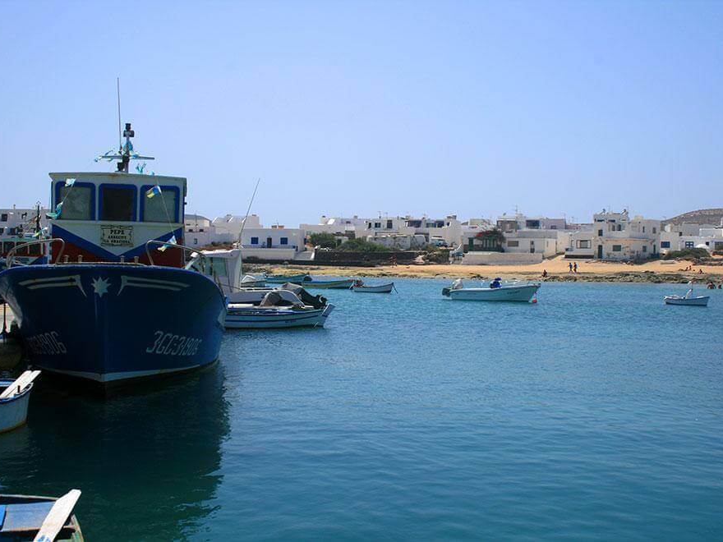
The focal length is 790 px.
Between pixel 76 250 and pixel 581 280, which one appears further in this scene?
pixel 581 280

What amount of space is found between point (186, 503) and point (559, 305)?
42325mm

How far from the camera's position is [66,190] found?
1729cm

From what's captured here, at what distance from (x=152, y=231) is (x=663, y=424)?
444 inches

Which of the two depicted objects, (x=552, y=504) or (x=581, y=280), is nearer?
(x=552, y=504)

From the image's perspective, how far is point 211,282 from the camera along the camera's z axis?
16.4 metres

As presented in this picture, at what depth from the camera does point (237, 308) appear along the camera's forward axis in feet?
98.4

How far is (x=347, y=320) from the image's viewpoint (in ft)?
121

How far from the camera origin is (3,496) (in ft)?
24.5

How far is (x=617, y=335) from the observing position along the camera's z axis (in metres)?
32.5

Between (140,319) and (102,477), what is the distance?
4.54 meters

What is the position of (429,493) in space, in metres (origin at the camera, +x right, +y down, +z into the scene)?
(0.89, 2.90, 10.37)

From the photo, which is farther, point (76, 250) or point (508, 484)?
point (76, 250)

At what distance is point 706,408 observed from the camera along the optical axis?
54.3 ft

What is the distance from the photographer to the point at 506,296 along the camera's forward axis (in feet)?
169

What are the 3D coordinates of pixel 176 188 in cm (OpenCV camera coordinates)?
(-419, -187, 1804)

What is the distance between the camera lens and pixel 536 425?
1437 cm

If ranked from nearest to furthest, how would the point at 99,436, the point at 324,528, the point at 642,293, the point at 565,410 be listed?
1. the point at 324,528
2. the point at 99,436
3. the point at 565,410
4. the point at 642,293

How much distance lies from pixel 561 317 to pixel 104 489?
111 ft

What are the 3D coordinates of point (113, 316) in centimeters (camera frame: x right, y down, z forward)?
(-445, 82, 1431)

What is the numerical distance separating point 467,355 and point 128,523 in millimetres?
16822

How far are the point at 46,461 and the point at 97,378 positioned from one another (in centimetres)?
340

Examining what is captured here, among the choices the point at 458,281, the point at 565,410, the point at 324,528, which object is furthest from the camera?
the point at 458,281
